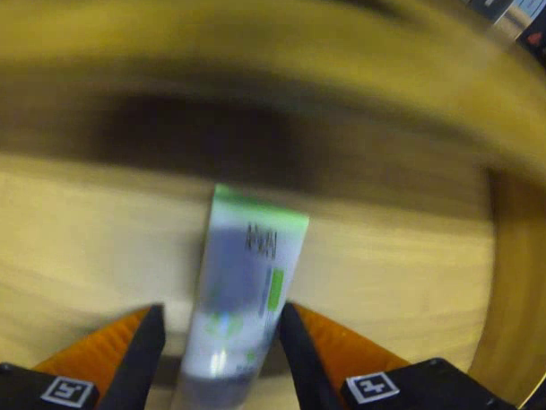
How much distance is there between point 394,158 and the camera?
185mm

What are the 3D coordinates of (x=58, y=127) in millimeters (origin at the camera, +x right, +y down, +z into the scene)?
(-126, -54, 136)

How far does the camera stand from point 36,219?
0.419ft

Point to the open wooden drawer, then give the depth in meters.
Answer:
(16, 243), 0.122 meters

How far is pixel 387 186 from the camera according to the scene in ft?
0.596

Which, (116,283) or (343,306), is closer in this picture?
(116,283)

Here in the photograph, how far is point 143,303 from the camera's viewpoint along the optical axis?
14.1 cm

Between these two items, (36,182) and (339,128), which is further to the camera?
(339,128)

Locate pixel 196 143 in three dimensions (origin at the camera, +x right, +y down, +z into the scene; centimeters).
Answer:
(-4.2, -3.9, 15.6)

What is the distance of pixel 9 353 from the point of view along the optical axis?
0.348 ft

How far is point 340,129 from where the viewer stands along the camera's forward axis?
17.6 cm

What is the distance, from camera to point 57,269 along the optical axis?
12.9cm

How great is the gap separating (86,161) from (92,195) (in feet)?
0.075

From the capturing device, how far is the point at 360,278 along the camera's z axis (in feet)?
0.564

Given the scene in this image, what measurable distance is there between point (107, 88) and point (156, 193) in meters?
0.083

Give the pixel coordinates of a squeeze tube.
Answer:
(239, 296)

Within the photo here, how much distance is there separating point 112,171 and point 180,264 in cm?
7.0
